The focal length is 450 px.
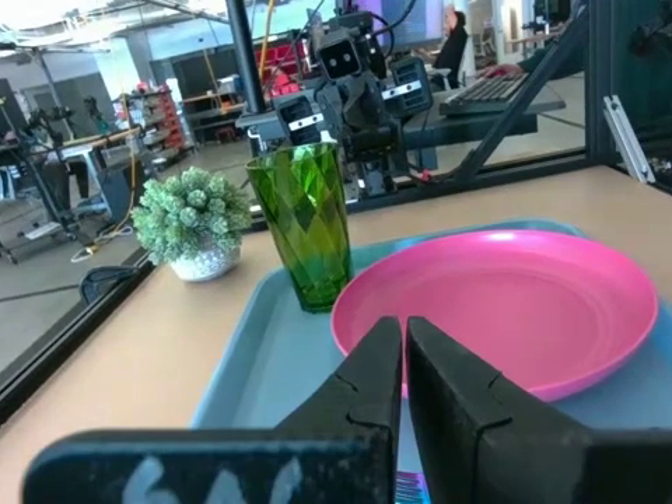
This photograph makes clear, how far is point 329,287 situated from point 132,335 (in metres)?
0.223

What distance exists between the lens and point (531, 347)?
322 millimetres

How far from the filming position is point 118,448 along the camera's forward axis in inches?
1.42

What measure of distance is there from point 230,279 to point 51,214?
14.504 ft

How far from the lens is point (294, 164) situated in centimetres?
41.4

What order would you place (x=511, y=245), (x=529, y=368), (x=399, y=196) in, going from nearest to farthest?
1. (x=529, y=368)
2. (x=511, y=245)
3. (x=399, y=196)

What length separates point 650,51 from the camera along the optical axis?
25.91 inches

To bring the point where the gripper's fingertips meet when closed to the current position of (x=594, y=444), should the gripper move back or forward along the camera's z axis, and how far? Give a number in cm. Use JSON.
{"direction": "back", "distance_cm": 7.5}

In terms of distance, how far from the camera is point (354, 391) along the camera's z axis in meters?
0.068

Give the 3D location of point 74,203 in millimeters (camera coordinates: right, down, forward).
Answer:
(-2496, -463, 4468)

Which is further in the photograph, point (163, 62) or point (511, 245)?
point (163, 62)

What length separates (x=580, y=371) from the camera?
28.7 cm

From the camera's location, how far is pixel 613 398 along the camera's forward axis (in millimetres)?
269

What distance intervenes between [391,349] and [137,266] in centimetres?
65.5

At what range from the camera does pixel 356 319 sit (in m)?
0.393

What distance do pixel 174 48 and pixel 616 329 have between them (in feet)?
17.494

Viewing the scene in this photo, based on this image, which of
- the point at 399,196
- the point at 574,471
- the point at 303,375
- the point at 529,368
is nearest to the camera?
the point at 574,471

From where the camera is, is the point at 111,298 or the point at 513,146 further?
the point at 513,146

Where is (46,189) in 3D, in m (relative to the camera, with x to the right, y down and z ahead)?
(-2.517, -0.544, 4.078)

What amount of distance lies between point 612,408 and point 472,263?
198mm

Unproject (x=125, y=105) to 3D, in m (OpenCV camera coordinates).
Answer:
(-2.075, -1.447, 4.591)

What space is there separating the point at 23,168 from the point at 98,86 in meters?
1.302

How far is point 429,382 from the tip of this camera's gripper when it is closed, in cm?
3.0

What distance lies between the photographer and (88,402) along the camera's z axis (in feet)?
1.333

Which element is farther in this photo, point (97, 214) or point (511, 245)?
point (97, 214)

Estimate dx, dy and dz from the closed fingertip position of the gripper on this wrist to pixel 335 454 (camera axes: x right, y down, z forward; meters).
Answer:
(-0.016, -0.004, -0.074)

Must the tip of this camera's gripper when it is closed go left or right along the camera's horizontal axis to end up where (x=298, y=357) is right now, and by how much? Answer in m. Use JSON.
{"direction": "left", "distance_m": 0.048}
